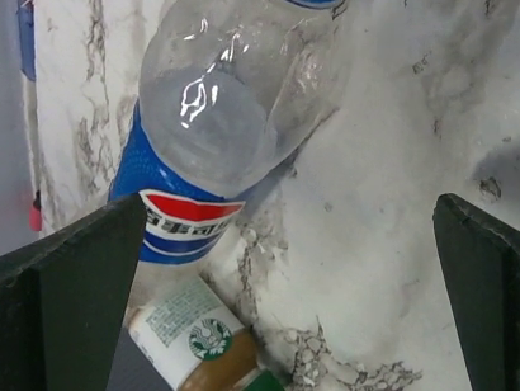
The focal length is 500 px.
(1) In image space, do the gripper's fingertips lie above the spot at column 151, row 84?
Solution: no
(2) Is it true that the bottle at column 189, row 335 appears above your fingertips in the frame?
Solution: no
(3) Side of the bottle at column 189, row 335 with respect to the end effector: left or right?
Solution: left
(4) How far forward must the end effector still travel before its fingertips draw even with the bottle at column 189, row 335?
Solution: 1.6 centimeters
